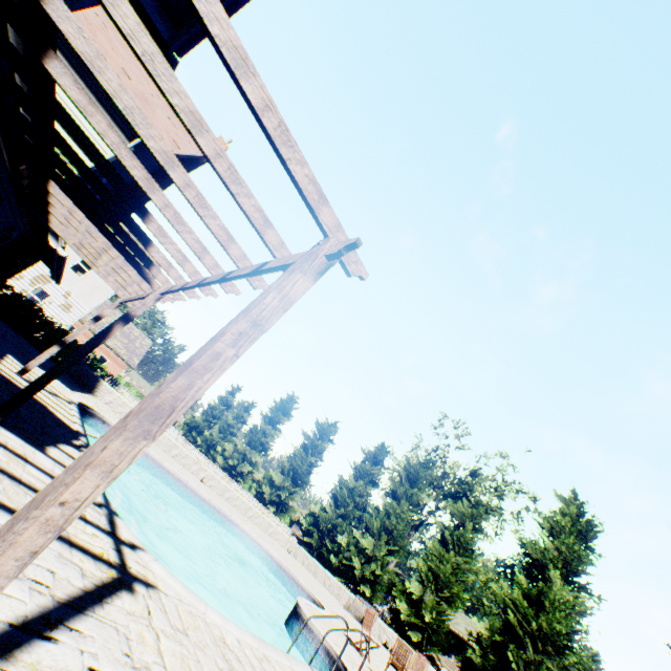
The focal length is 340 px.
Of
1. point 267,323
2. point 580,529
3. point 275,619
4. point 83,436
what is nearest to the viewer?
point 267,323

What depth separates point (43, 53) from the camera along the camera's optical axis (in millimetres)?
3182

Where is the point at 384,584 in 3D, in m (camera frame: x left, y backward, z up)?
(-3.54, -24.38, -18.09)

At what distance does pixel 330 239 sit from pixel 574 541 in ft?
86.1

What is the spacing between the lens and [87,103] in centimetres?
341

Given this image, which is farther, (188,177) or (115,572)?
(115,572)

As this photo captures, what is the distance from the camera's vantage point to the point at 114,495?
520 inches

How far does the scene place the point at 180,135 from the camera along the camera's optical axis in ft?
42.7

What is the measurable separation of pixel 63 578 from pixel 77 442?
518cm

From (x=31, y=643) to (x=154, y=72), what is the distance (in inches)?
153

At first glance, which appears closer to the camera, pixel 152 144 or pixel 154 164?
pixel 152 144

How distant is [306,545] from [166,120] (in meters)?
29.5

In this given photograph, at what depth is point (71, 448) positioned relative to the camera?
6.47 m

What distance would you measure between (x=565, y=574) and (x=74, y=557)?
25514 millimetres

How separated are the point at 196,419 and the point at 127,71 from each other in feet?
157

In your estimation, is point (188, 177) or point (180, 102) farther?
point (188, 177)

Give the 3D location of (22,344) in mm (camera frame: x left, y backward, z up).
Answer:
(13081, -14023, -372)

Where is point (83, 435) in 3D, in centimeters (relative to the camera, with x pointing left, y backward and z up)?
(591, -786, -235)

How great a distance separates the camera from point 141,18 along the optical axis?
16.7 ft

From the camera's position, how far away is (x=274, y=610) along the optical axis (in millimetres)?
15258

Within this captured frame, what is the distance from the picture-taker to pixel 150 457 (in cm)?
1516

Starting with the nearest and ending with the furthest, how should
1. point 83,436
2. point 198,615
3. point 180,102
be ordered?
point 180,102, point 198,615, point 83,436

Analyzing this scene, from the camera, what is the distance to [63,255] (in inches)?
351
